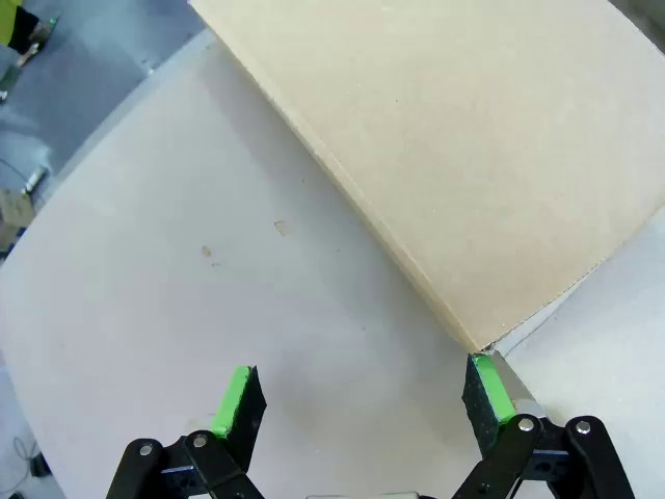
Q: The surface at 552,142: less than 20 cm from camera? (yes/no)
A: Yes
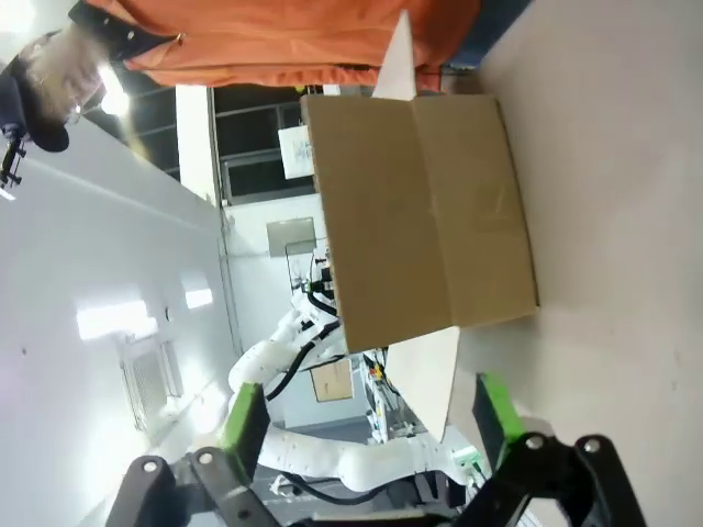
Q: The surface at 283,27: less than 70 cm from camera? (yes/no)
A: Yes
